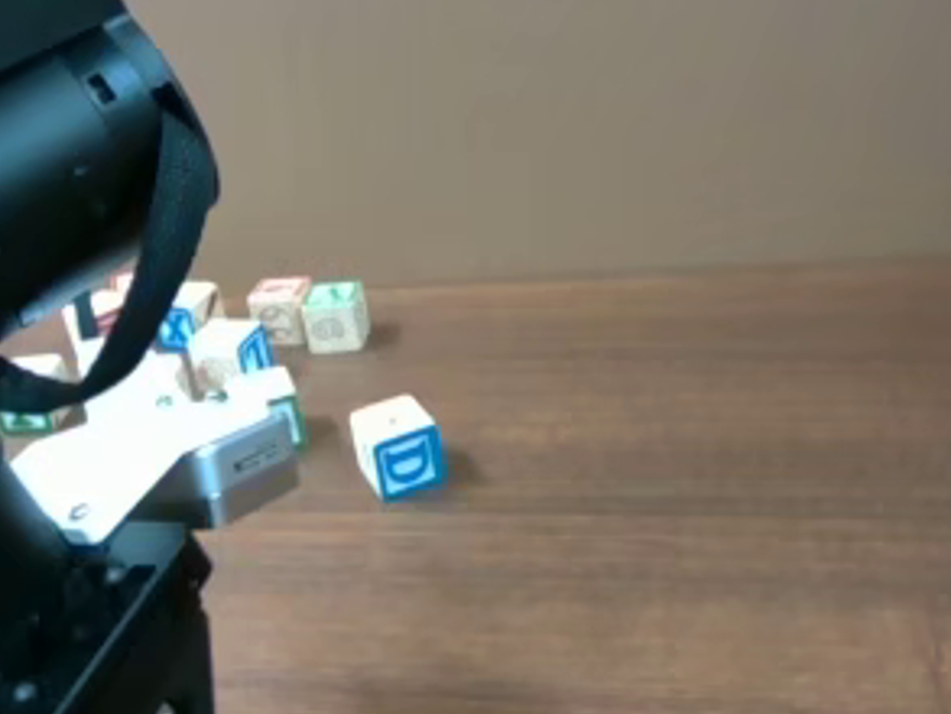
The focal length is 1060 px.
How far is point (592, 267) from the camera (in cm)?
64.8
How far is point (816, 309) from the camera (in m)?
0.56
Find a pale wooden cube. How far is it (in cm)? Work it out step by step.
Location: (397, 449)
Edges: (385, 400), (411, 491)
Span in the image = √((411 - 385)² + (491 - 400)²) = 95 px
True span ≈ 4.1 cm
Depth = focal length × true span / span in the image = 1060 × 4.1 / 95 = 45.7 cm
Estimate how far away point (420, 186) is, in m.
0.64
